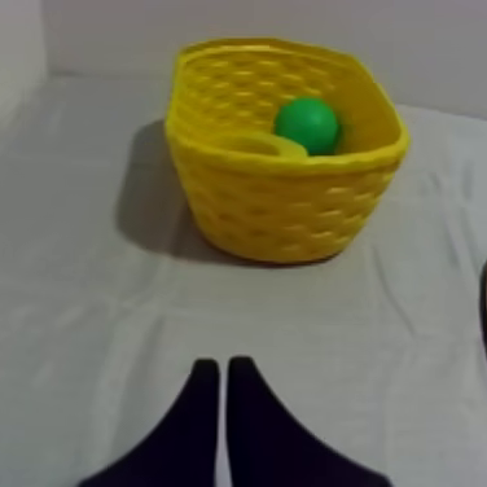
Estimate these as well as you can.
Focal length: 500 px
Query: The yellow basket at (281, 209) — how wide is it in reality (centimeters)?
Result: 17.1 cm
